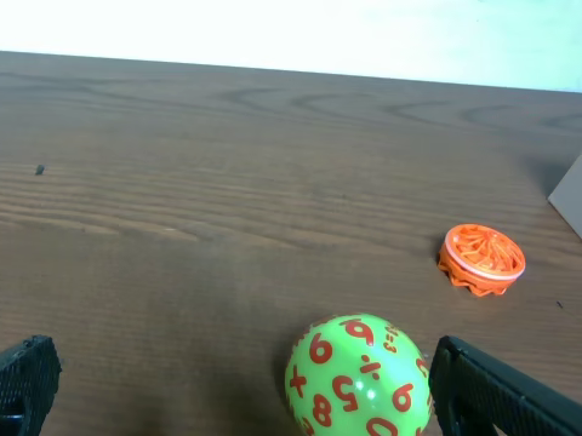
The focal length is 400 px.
Would you say the green ball at (358, 369) is less than 6 cm from the gripper's fingertips?
no
Would you say the orange toy at (481, 256) is less than 50 cm from the gripper's fingertips?
yes
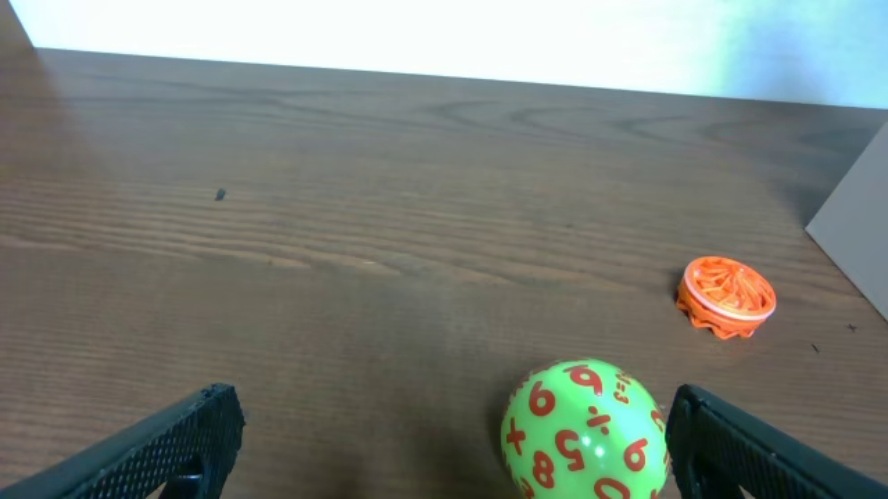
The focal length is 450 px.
Would you say the orange toy at (726, 302) is less than 50 cm from the gripper's fingertips?
yes
Would you say the green ball at (584, 423) is less than 4 cm from the gripper's fingertips?
no
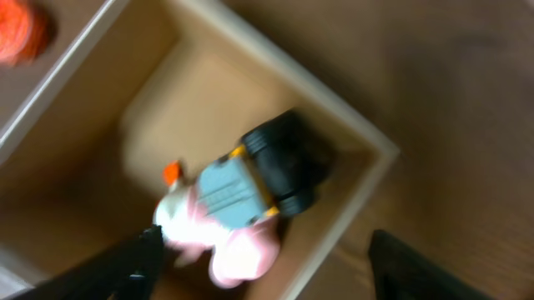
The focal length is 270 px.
Would you say the orange toy at (22, 20) is less than 14 cm from the gripper's fingertips?
no
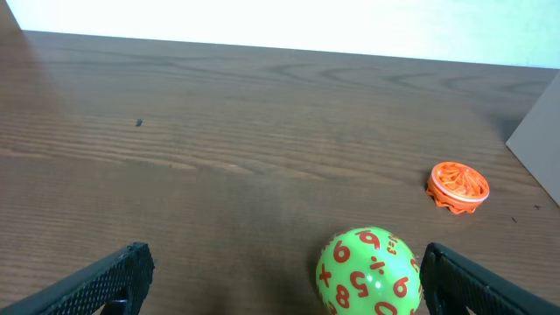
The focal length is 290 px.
Would you say the orange toy at (458, 185) is less than 10 cm from the gripper's fingertips?
no
